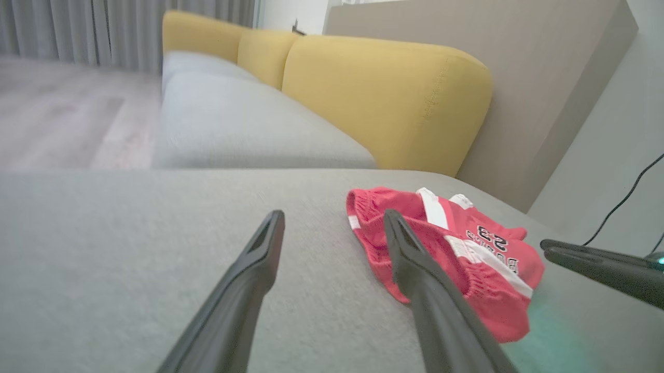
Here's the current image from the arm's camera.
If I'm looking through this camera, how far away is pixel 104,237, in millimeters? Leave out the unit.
195
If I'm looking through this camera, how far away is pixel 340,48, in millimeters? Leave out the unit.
1043
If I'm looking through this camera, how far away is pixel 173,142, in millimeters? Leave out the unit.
510
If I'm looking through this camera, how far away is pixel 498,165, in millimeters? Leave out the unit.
813
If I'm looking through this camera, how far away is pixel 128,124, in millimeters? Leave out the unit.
1366
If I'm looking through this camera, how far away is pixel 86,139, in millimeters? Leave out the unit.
1112
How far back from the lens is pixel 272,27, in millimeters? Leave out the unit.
2514
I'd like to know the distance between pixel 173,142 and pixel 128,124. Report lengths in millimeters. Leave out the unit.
1212
